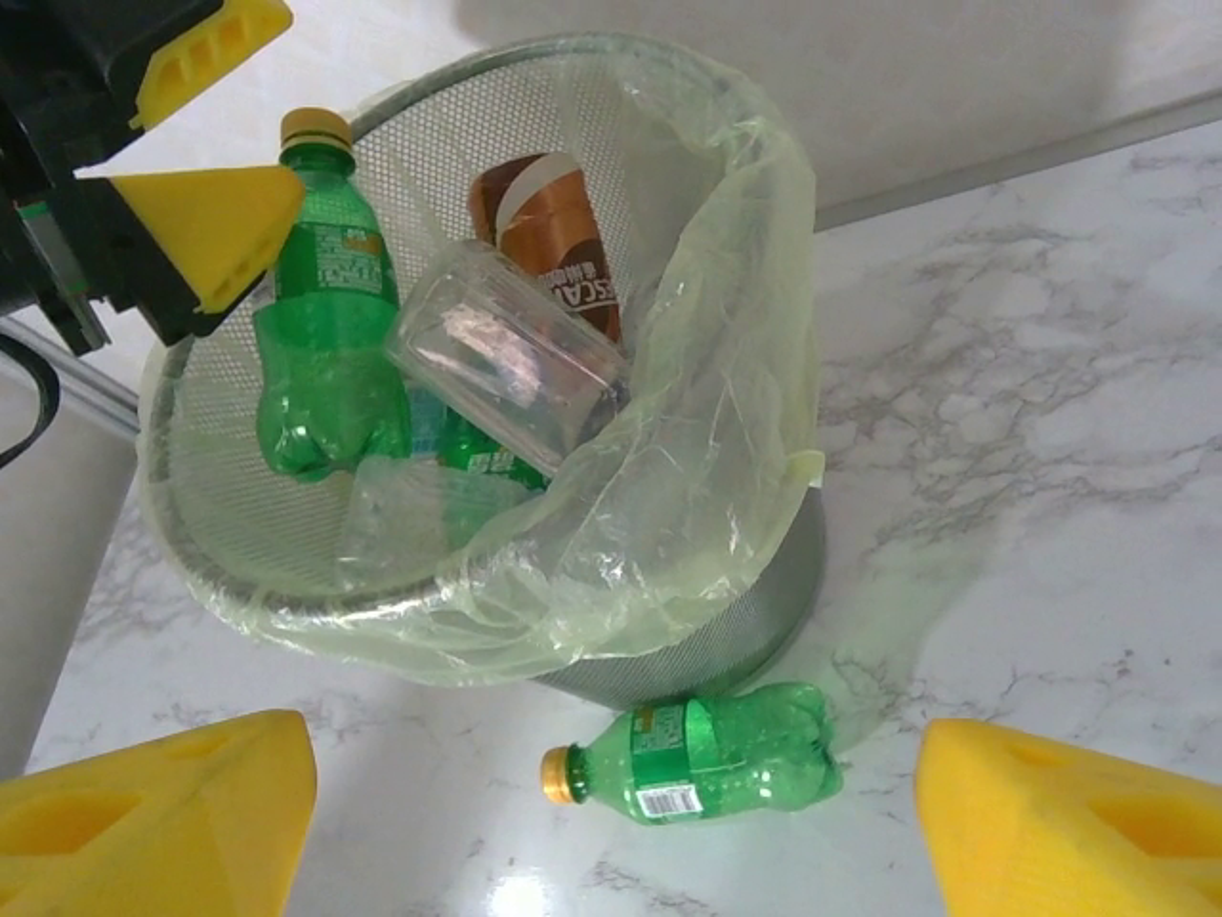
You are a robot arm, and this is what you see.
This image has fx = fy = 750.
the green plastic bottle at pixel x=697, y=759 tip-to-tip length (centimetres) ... 16
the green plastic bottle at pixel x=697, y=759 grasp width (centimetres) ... 6
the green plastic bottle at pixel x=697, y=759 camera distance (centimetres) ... 38
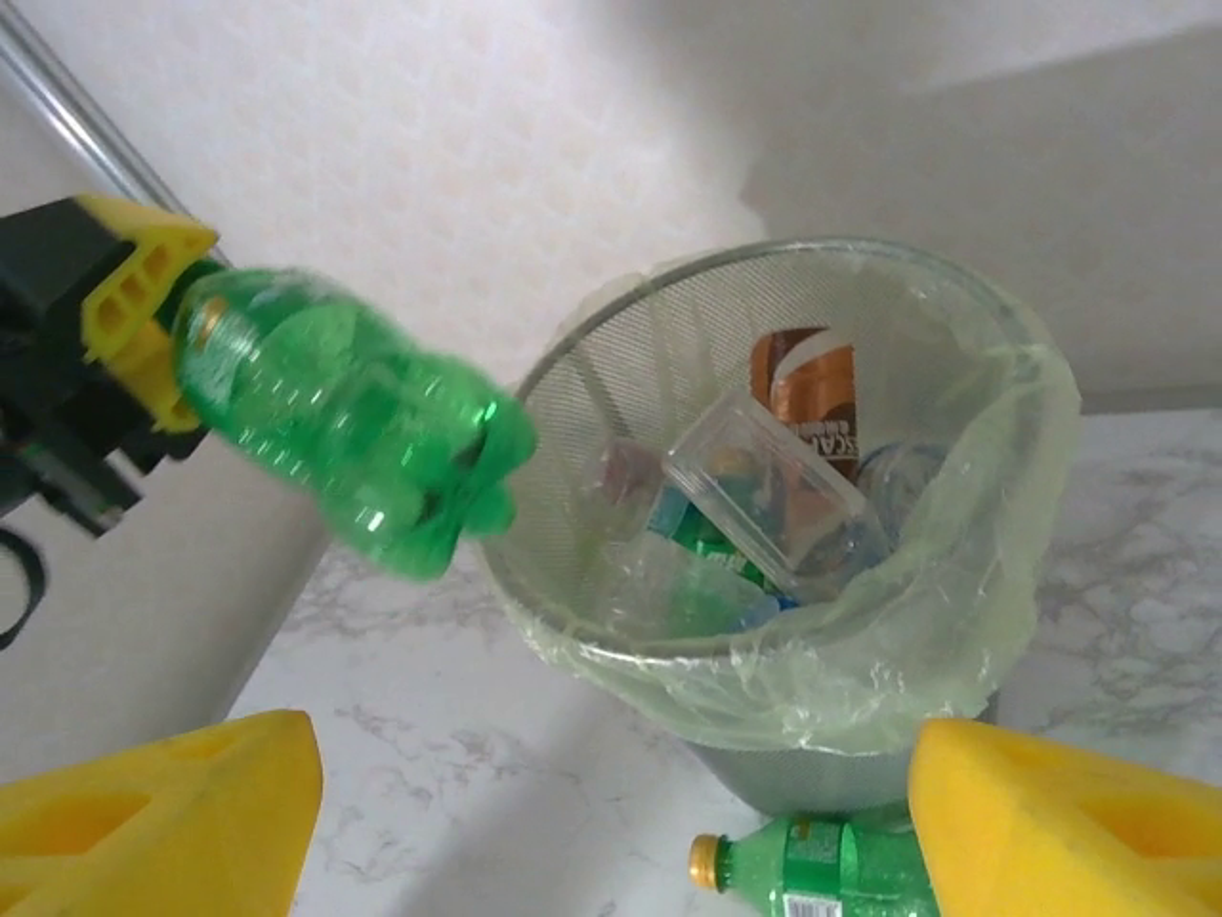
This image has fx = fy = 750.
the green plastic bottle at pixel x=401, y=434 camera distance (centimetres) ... 21
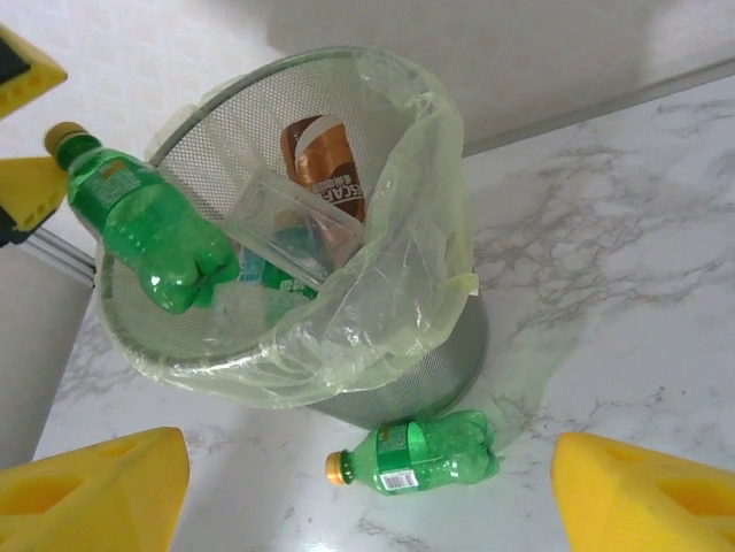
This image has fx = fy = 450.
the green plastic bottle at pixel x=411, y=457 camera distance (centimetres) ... 39
